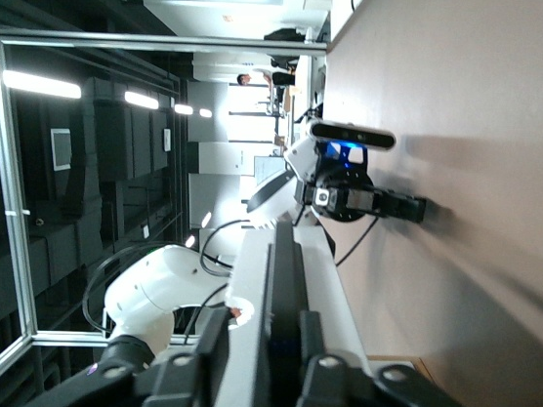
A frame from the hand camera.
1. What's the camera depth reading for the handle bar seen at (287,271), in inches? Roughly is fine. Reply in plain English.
The camera is 8 inches from the handle bar seen at (287,271).
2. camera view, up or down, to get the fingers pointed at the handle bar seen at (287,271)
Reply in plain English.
It has to go up to point at the handle bar seen at (287,271).
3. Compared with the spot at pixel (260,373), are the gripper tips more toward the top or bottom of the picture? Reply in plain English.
The gripper tips are nearer the top of the picture than the spot at pixel (260,373).
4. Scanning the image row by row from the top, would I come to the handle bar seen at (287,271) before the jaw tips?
Yes.
